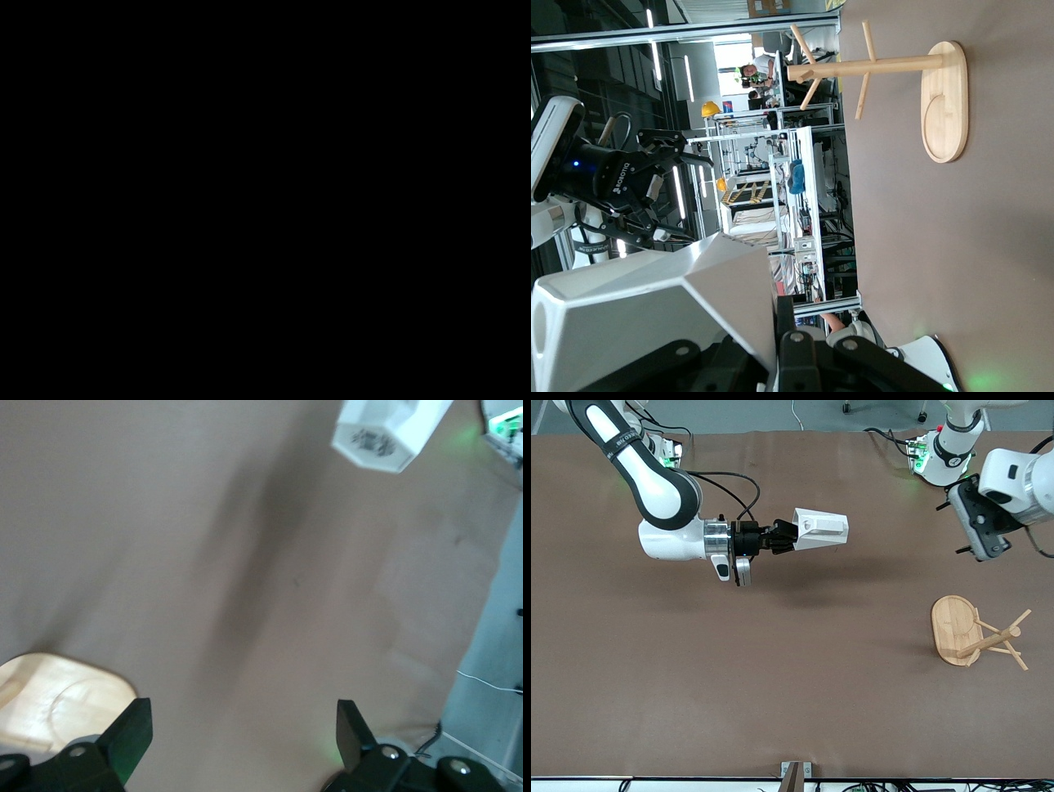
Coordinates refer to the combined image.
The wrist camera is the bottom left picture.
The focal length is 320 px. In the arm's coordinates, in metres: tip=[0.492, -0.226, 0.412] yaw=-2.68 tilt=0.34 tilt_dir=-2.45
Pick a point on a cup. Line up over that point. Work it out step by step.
Cup: at (388, 431)
Going straight down, the gripper lands at: (182, 633)
Gap right in the picture ~ 0.189 m
Gap up in the picture ~ 0.232 m
Picture right, in the arm's axes = (cos(yaw), sin(yaw)) = (cos(-2.68), sin(-2.68)) = (-0.895, -0.445)
Picture up, in the arm's axes = (-sin(yaw), cos(yaw)) = (0.445, -0.895)
Move = gap right * picture right + gap up * picture up = 0.189 * (-0.895, -0.445) + 0.232 * (0.445, -0.895) = (-0.066, -0.292) m
New position = tip + move = (0.492, -0.226) + (-0.066, -0.292) = (0.426, -0.518) m
Distance to move = sqrt((-0.066)**2 + (-0.292)**2) = 0.299 m
Lined up already (within 0.02 m)? 0.299 >= 0.02, so no
